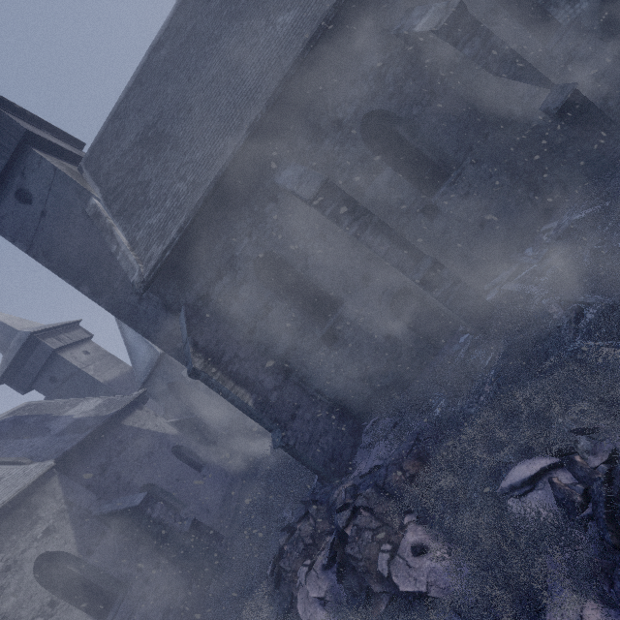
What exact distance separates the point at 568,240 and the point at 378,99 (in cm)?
531

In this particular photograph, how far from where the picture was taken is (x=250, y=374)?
7961 millimetres

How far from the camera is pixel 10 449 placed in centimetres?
1223

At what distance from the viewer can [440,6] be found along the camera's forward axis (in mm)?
6480

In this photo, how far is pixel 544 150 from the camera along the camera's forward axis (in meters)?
7.23

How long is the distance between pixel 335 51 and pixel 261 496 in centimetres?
1445

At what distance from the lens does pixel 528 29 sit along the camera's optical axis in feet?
24.9

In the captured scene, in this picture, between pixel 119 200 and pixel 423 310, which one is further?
pixel 119 200

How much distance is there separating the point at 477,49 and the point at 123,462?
17860 mm

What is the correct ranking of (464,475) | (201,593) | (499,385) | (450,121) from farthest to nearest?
(201,593)
(450,121)
(499,385)
(464,475)

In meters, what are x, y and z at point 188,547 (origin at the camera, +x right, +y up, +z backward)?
(-4.21, -8.24, -10.73)

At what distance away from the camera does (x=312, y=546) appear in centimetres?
668

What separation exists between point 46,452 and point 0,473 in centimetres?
152

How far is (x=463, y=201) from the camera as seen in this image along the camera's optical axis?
7.86 meters

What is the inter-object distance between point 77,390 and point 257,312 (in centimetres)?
1919

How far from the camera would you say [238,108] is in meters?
7.82

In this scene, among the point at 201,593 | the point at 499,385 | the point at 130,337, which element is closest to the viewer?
the point at 499,385

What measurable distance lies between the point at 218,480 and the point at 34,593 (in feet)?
26.8

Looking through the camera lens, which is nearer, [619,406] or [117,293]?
[619,406]

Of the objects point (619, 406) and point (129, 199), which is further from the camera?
point (129, 199)

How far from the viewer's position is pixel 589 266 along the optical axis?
5426 millimetres

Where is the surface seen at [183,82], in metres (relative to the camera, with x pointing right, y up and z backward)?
(-3.85, 6.92, -9.44)

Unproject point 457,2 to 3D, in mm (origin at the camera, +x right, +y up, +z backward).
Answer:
(2962, 6166, -6215)
